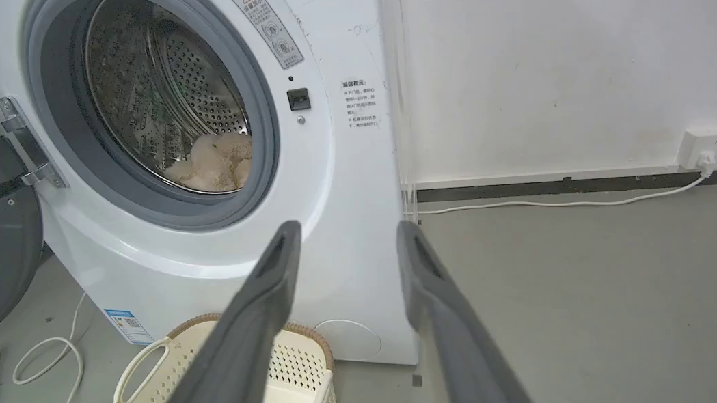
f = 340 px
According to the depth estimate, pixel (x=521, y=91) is 80.8 cm from the camera.
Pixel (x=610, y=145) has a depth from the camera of 84.4 cm.
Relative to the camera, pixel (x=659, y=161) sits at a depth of 84.7 cm.
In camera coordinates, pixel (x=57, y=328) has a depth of 79.7 cm.
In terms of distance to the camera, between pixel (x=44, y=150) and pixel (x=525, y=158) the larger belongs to pixel (x=525, y=158).
